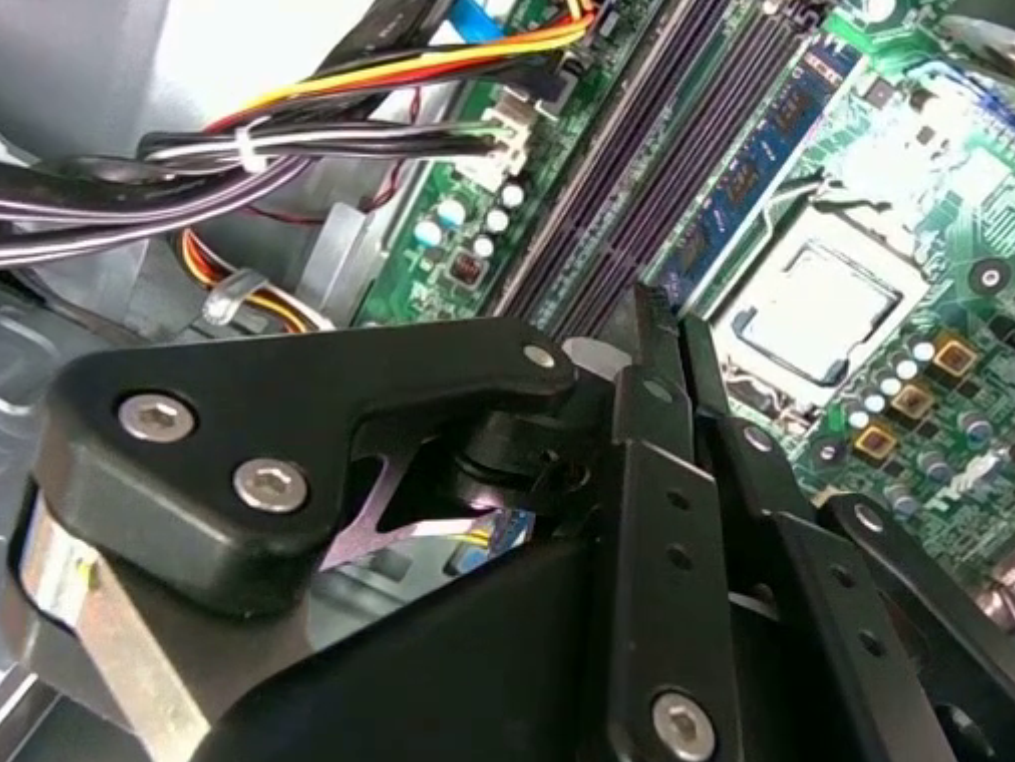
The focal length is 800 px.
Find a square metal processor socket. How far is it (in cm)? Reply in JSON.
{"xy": [833, 287], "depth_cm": 23.3}
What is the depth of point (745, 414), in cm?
25.9
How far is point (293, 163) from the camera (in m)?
0.183
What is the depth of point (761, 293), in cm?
23.6
